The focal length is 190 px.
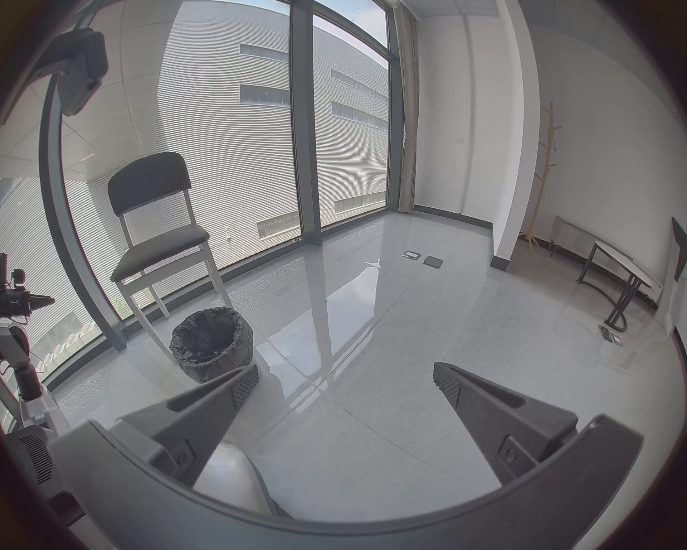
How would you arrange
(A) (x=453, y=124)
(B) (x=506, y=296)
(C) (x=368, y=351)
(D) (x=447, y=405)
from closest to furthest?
(D) (x=447, y=405)
(C) (x=368, y=351)
(B) (x=506, y=296)
(A) (x=453, y=124)

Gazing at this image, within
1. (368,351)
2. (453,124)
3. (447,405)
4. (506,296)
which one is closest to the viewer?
(447,405)

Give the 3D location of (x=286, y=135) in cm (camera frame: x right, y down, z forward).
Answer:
(-40.3, -100.4, 109.7)

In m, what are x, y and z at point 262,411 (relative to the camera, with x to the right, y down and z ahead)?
(-0.254, 0.431, 0.476)

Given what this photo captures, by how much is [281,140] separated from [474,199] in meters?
2.331

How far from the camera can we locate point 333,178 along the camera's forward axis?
1579mm

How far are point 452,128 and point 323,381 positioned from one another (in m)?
2.863

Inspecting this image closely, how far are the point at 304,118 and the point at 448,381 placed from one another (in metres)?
1.472

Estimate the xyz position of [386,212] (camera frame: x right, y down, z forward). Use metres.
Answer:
(0.602, -0.862, 2.423)

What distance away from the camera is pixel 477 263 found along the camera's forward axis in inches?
49.12

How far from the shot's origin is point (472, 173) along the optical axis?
1.854 meters

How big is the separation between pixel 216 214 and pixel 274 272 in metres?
0.523

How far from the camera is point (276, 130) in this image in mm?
1030

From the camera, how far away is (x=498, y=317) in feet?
2.522

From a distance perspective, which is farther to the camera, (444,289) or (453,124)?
(453,124)

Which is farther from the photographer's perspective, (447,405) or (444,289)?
(444,289)

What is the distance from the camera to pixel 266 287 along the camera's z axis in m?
1.033

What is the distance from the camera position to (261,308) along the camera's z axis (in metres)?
0.891

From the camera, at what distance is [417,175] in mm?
2282

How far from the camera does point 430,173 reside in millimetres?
2168

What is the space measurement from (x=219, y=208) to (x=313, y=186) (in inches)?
25.94

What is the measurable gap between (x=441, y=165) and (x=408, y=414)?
2680 millimetres

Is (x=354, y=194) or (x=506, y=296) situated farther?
(x=354, y=194)
